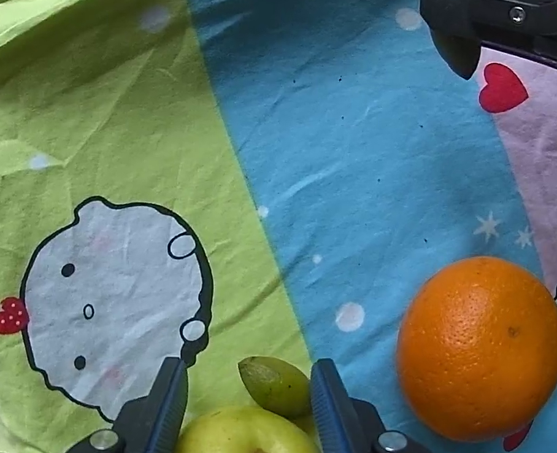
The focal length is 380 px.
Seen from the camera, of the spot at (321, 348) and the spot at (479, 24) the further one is the spot at (321, 348).
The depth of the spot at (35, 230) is 10.9 centimetres.
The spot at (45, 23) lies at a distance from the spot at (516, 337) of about 18.7 centimetres.
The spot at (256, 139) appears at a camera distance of 13.8 centimetres.
